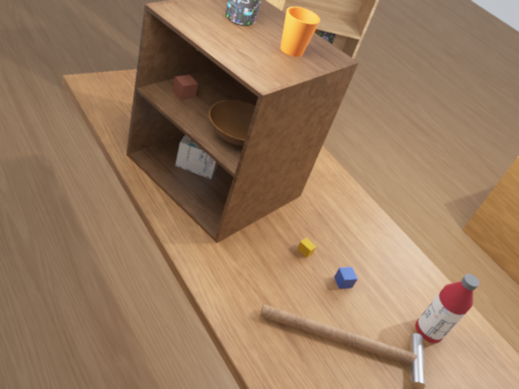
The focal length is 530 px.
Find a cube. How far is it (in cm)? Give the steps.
Pixel: (185, 87)
Opposite edges: (172, 89), (197, 85)
Size in pixels = sqrt((197 - 172)^2 + (89 - 85)^2) = 25 px
True size ≈ 5.6 cm
Distance = focal length * true size / size in pixels = 530 * 5.6 / 25 = 118.7 cm
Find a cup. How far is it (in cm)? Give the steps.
Pixel: (298, 30)
Opposite edges: (285, 52), (306, 9)
Size in pixels = sqrt((306 - 285)^2 + (52 - 9)^2) = 48 px
True size ≈ 9.3 cm
Distance = focal length * true size / size in pixels = 530 * 9.3 / 48 = 102.7 cm
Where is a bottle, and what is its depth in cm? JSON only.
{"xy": [447, 309], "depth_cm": 104.4}
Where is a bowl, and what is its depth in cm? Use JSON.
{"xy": [232, 120], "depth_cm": 114.5}
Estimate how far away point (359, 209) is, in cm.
136.7
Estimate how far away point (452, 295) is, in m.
1.03
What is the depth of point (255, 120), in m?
0.94
